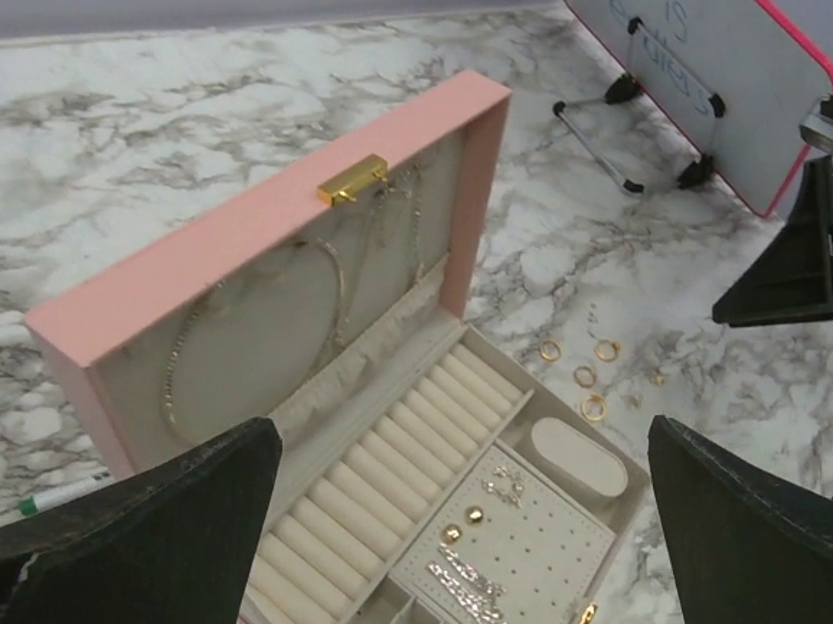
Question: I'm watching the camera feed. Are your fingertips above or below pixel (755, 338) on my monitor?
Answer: The fingertips appear below pixel (755, 338) in the frame.

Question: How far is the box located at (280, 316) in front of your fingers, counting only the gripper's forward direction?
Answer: It's 4.2 in.

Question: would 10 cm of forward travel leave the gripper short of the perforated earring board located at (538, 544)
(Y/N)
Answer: N.

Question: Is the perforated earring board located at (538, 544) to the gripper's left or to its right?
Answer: Hmm, right.

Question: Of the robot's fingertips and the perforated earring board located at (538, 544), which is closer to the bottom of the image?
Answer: The perforated earring board located at (538, 544) is closer to the bottom edge than the robot's fingertips.

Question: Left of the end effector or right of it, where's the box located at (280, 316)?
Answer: Left for the box located at (280, 316).

